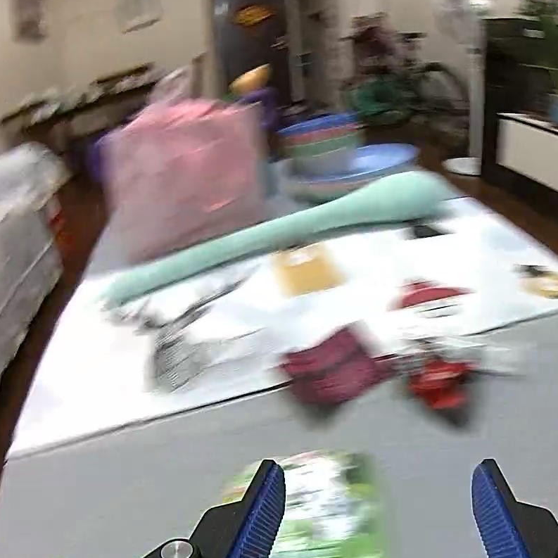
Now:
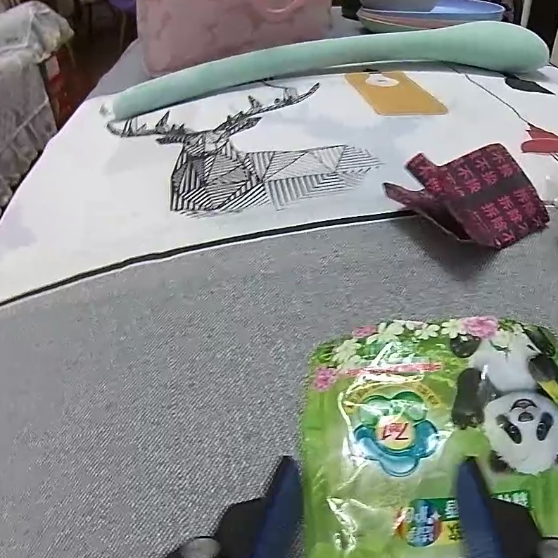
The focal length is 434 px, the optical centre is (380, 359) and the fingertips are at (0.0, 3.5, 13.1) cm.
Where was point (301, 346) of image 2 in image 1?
[220, 481]
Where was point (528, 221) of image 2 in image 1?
[365, 380]
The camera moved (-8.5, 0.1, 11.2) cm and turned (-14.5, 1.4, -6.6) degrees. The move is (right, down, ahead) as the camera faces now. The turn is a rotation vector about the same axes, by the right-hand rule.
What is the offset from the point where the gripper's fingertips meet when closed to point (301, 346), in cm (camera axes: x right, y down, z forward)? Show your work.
In image 1: (220, 481)
Lens distortion: too large to triangulate
Estimated depth ≈ 15.6 cm
Right of the camera = (x − centre x) × depth ÷ focal length = (301 − 380) × 15.6 ÷ 434 = -2.8 cm
Down from the camera = (y − centre y) × depth ÷ focal length = (346 − 359) × 15.6 ÷ 434 = -0.5 cm
From the fingertips = (right, down, depth) − fingertips = (-2.8, -0.5, 15.6) − (0.0, 3.5, 13.1) = (-2.8, -4.0, 2.5) cm
Would closing now pinch that exact spot? no
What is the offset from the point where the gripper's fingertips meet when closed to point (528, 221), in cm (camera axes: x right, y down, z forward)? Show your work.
In image 1: (365, 380)
Lens distortion: large, but it mostly cancels out here
Corrected for the turn = (365, 380) rotated by (14.5, -1.4, 6.6) degrees = (358, 267)
Disparity in x = 358 − 528 = -170 px
Pixels from centre = 358 − 380 = -22 px
Depth = (focal length × move right − pixels from centre × move ahead) ÷ disparity = (434 × (-8.5) − (-22) × 11.2) ÷ (-170) = (-3689 − (-246.4)) ÷ (-170) = -3442.6 ÷ (-170) = 20.3 cm
Right of the camera ≈ 7.4 cm
Down from the camera ≈ -7.0 cm
From the fingertips = (right, down, depth) − fingertips = (7.4, -7.0, 20.3) − (0.0, 3.5, 13.1) = (7.4, -10.5, 7.2) cm
Would closing now pinch that exact spot? no
